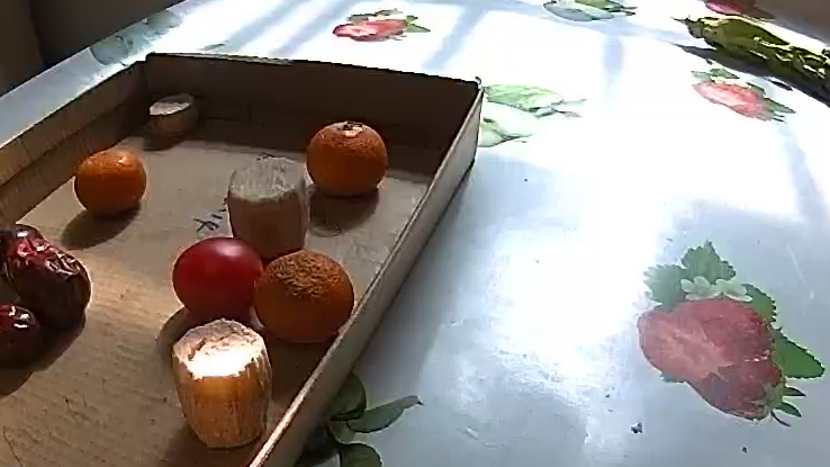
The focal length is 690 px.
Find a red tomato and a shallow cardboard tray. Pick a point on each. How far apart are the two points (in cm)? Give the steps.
Red tomato: pixel (214, 272), depth ≈ 22.9 cm
Shallow cardboard tray: pixel (89, 420), depth ≈ 21.2 cm
Difference across the image ≈ 6.2 cm
Depth difference = 22.9 − 21.2 = 1.7 cm
Distance = √(difference across the image² + depth difference²) = √(6.2² + 1.7²) = 6.4 cm
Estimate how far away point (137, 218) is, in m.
0.30
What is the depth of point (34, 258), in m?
0.24
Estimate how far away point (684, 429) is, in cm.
19.7
